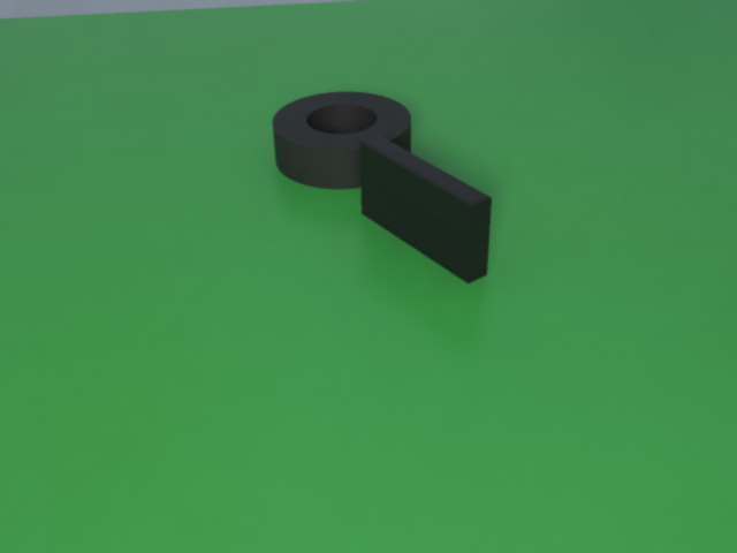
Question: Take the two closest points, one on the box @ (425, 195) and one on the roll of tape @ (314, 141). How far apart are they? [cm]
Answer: 2.0 cm.

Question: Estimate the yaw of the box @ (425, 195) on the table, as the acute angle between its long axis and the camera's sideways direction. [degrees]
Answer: 53 deg.

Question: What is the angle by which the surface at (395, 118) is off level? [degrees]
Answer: 0 deg.

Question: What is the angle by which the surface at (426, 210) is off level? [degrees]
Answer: 90 deg.

